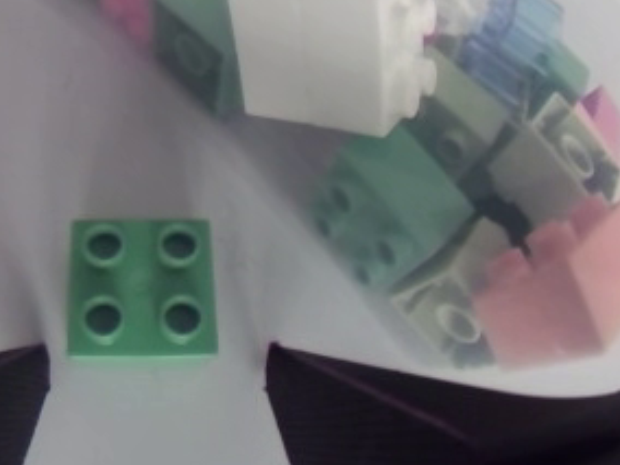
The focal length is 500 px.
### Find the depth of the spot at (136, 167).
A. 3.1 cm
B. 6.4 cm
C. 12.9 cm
C.

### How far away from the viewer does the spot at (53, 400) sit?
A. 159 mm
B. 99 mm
B.

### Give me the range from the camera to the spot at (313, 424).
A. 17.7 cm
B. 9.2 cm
B.

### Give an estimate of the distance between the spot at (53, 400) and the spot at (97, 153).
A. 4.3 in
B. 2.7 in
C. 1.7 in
B.

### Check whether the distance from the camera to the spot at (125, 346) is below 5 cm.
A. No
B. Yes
A.

